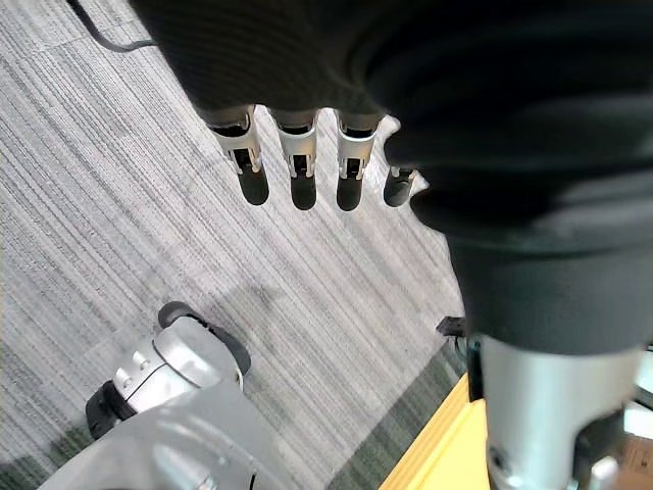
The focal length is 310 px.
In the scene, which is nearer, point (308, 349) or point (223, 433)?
point (223, 433)

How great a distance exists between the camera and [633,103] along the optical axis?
37 millimetres

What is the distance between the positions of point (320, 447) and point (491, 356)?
0.64m

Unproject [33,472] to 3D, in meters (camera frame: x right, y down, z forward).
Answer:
(-0.437, 0.312, 0.431)

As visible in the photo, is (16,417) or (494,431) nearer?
(494,431)

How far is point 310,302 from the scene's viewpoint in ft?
2.04

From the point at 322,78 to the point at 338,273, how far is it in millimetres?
586

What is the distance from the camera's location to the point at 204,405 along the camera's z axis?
0.19 meters

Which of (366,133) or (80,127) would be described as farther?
(80,127)

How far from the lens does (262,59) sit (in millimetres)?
70

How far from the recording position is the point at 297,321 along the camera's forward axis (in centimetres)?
60.6

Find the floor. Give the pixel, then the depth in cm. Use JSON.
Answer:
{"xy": [122, 225], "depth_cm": 51.2}

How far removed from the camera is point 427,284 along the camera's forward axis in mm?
744

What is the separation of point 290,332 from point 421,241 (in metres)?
0.39

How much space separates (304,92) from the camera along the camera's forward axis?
8.1 cm

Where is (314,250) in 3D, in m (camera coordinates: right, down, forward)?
(-0.044, -0.010, 0.640)

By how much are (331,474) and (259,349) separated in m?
0.28

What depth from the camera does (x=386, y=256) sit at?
27.83 inches
